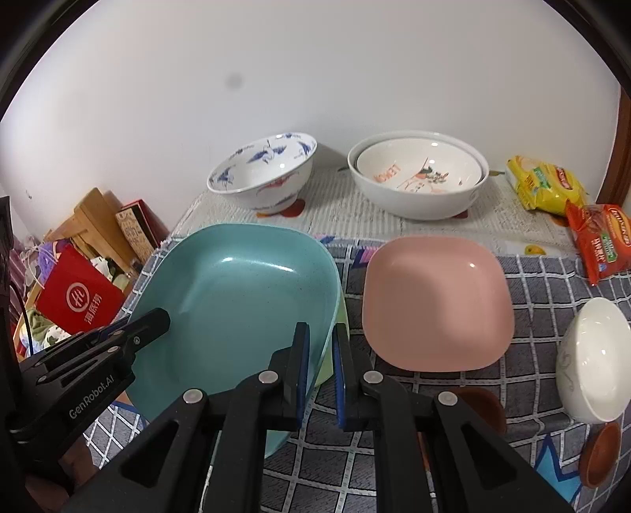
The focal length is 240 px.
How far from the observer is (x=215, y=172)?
35.7 cm

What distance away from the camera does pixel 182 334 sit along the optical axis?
16.1cm

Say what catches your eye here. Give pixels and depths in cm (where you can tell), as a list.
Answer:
- small brown dish (602,454)
- small white bowl (596,359)
- pink plate (436,302): 21.9 cm

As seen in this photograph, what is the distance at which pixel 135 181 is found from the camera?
52.2cm

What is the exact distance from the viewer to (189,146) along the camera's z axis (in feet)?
1.417

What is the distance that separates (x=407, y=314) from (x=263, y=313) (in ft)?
0.439

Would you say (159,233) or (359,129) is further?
(159,233)

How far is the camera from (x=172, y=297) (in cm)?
16.7

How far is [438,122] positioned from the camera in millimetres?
320

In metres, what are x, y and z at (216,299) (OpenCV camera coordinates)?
(-0.080, 0.024, 0.174)

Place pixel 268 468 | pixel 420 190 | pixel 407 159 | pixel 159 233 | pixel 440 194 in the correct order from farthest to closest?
pixel 159 233
pixel 407 159
pixel 420 190
pixel 440 194
pixel 268 468

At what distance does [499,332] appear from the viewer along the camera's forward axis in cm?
16.9

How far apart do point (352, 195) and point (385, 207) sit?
0.310ft

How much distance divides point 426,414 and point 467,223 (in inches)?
11.49

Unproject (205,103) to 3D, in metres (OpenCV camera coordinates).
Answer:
(-0.223, -0.319, 0.349)

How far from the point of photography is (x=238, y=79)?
31.2 cm

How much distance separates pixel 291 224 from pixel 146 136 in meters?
0.456

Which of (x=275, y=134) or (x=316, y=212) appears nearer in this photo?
(x=316, y=212)
